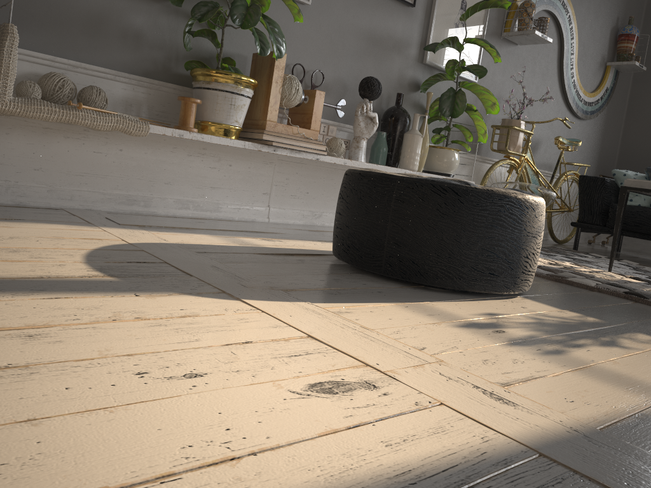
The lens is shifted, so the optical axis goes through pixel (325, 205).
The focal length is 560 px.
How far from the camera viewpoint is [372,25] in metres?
3.30

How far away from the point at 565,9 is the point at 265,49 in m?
3.25

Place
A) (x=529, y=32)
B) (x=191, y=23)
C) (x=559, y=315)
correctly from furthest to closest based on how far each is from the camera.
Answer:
(x=529, y=32) > (x=191, y=23) > (x=559, y=315)

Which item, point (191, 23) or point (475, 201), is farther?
point (191, 23)

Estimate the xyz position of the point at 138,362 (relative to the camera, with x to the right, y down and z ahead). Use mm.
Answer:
(-270, 227, 815)

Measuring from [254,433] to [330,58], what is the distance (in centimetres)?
271

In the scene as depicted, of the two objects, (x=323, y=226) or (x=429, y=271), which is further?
(x=323, y=226)

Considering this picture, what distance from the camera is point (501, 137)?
405 cm

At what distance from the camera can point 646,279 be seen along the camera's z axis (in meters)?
2.78

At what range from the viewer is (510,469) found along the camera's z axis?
0.66 meters

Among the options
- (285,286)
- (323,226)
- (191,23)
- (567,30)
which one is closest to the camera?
(285,286)

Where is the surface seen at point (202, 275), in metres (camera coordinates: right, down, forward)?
(-0.32, 0.18, 1.45)

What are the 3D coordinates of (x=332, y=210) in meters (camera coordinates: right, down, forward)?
(0.04, 0.03, 3.30)

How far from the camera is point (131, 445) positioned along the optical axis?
0.59 meters

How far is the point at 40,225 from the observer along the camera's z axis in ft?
5.93

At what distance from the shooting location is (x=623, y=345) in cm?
139

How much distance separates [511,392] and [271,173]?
7.20 ft

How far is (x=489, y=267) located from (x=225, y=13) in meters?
1.69

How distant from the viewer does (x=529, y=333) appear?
4.47ft

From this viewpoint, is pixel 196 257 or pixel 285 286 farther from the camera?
pixel 196 257

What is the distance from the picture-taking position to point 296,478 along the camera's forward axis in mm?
578

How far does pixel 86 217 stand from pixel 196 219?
1.88 feet

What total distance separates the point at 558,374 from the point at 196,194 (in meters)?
2.00
